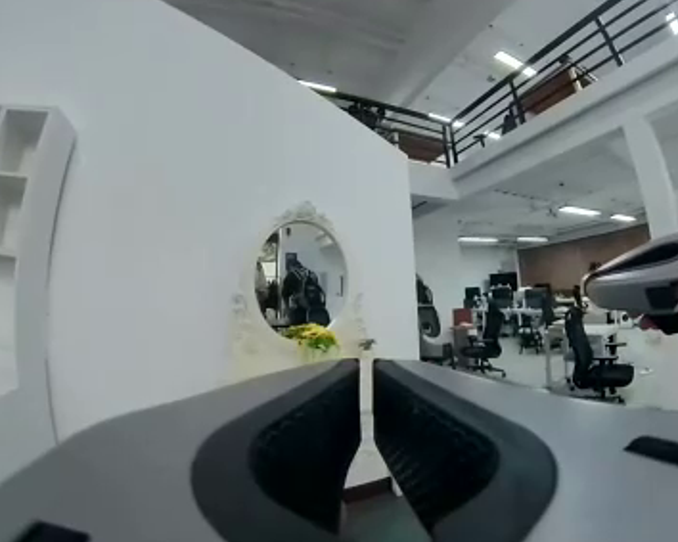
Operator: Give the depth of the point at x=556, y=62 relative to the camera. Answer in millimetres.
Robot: Roughly 2169 millimetres.
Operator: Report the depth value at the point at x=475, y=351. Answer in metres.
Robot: 4.127 metres, roughly.
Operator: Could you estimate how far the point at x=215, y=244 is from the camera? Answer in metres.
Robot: Around 1.307 metres.
